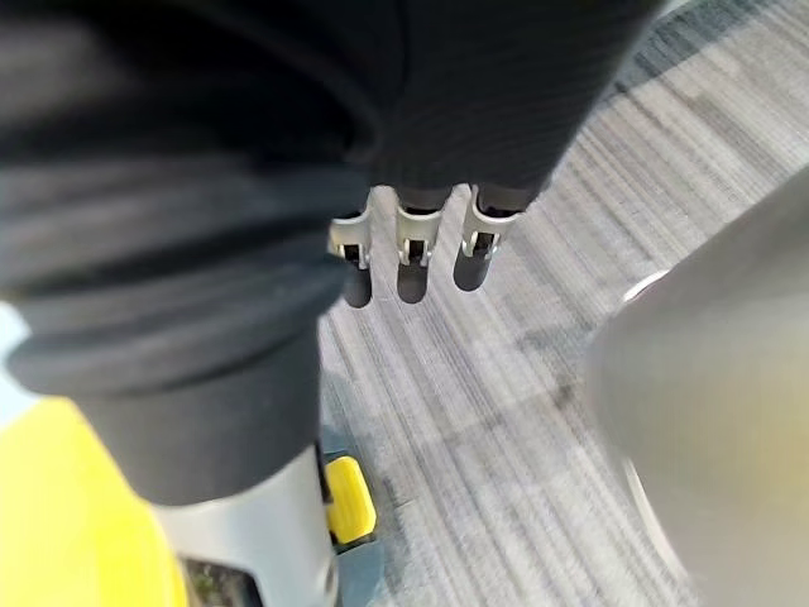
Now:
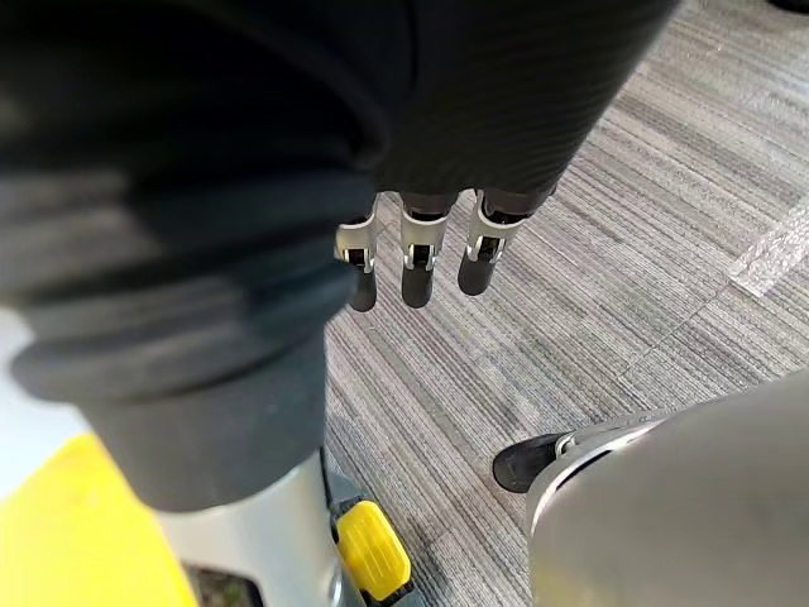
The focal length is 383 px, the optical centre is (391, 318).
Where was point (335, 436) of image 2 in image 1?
[334, 393]
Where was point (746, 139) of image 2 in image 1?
out of view
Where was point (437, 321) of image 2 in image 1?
[447, 306]
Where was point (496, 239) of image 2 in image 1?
on the gripper
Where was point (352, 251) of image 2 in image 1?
on the gripper
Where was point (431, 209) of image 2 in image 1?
on the gripper
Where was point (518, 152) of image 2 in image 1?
on the gripper
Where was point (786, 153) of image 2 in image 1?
out of view
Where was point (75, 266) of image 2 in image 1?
on the gripper
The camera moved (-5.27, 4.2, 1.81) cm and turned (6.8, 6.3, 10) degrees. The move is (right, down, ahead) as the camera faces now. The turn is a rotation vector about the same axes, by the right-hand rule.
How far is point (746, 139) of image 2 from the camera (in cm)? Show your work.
Match in image 1: out of view, so can't triangulate
Depth by eye ≈ 55.4 cm
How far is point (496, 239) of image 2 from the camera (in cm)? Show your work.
Match in image 1: it moves with the camera, so can't triangulate
Depth by eye ≈ 14.8 cm
